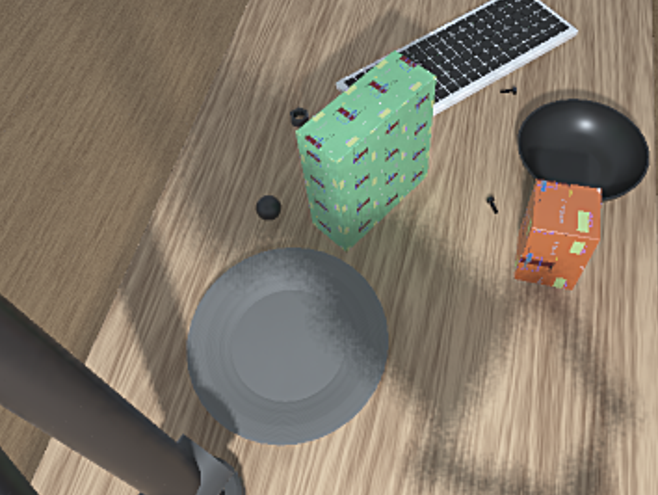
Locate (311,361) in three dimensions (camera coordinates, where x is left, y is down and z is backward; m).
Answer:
(0.022, 0.131, -0.790)

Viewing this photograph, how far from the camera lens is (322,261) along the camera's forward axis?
833 mm

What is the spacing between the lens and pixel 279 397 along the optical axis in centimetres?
77.3

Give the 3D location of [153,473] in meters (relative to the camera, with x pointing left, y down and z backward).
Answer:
(0.139, 0.176, -0.544)

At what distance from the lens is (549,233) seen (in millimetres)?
713

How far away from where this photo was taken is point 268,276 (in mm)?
837

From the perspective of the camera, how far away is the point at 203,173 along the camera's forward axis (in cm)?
93.0

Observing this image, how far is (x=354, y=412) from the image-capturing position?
74.3cm

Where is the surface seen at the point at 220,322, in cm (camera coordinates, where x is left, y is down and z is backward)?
(13.2, 8.9, -81.3)

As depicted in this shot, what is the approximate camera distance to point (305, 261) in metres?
0.837

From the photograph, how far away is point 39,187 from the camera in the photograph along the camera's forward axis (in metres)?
2.102

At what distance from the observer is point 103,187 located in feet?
6.836
